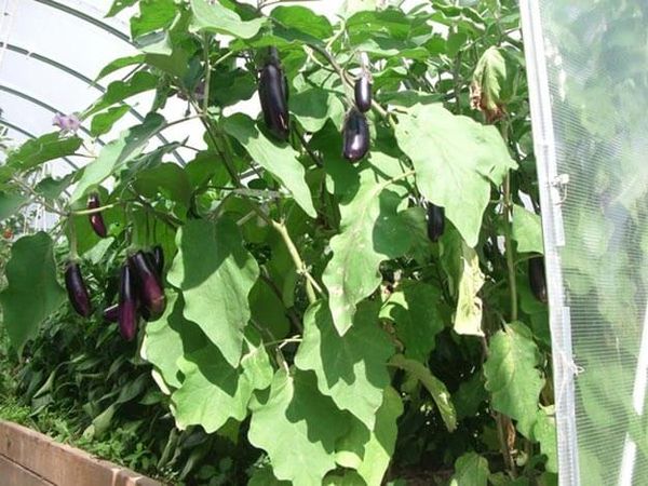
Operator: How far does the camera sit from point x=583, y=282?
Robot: 2.09 metres
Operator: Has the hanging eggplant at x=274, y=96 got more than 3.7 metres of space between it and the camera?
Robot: no
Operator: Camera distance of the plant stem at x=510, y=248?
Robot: 2.53 metres
